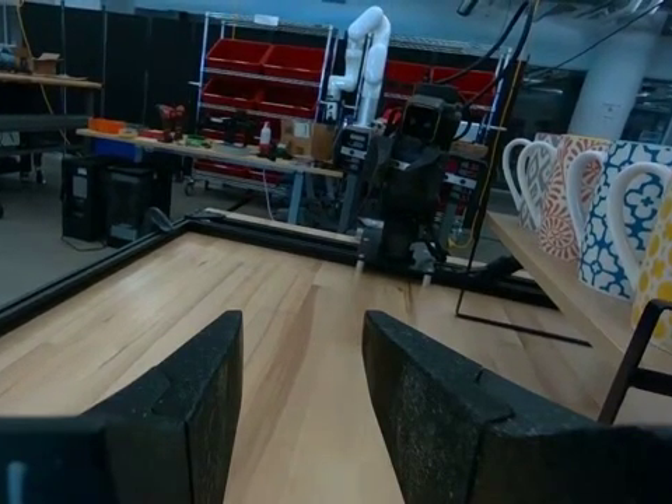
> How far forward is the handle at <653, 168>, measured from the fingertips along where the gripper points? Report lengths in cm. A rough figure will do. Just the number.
18
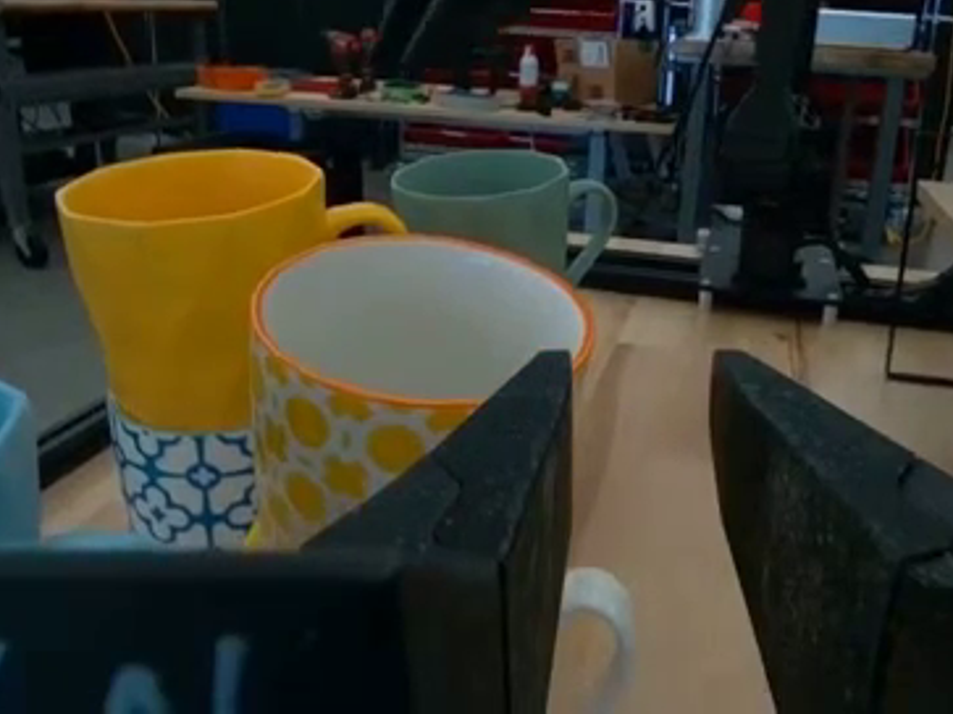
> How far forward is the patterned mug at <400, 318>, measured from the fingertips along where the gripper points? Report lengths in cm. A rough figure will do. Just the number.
12
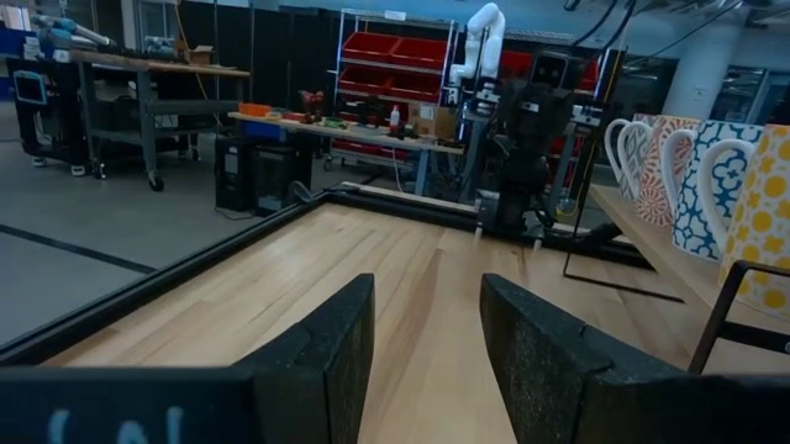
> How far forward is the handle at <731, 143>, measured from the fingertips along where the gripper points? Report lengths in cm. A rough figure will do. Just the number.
18
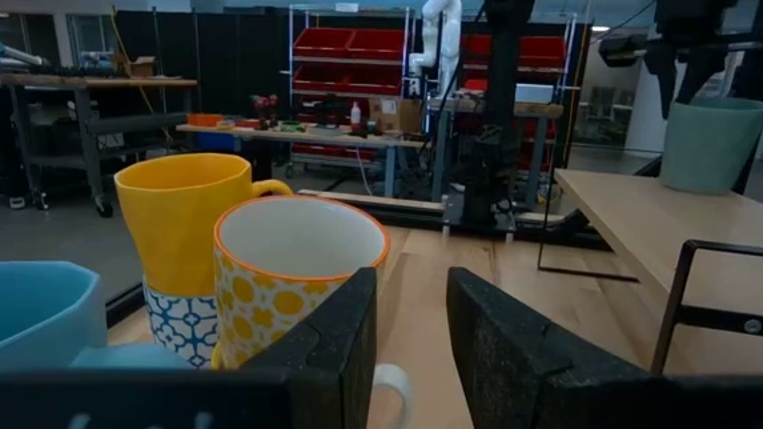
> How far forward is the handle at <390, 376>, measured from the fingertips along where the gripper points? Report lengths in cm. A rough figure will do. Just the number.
10
